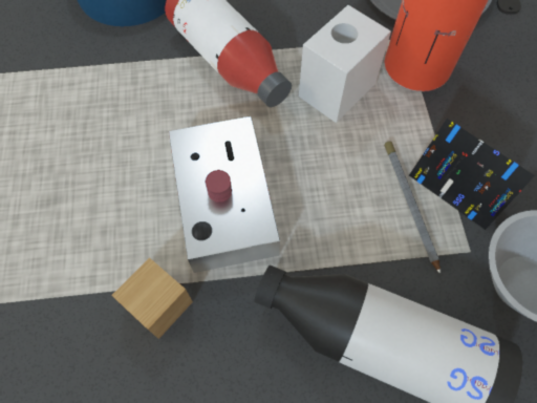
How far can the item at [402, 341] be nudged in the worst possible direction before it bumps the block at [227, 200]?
0.016 metres.
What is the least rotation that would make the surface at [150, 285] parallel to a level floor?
0°.
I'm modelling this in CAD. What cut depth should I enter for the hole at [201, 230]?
0.032 metres.
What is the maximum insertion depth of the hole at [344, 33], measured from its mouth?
0.018 metres.
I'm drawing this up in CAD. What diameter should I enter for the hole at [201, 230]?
0.016 metres.
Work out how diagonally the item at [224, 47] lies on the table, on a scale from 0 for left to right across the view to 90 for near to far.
52°.
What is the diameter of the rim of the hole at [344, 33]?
0.023 metres.
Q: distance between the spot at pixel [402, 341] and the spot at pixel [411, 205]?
0.137 metres.
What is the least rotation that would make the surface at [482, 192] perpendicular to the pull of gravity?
64°.
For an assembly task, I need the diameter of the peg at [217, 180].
0.021 metres.
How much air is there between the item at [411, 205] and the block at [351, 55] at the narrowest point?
0.048 metres.
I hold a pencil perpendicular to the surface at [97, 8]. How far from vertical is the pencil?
88°.
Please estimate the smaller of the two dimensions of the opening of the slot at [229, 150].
0.006 metres.
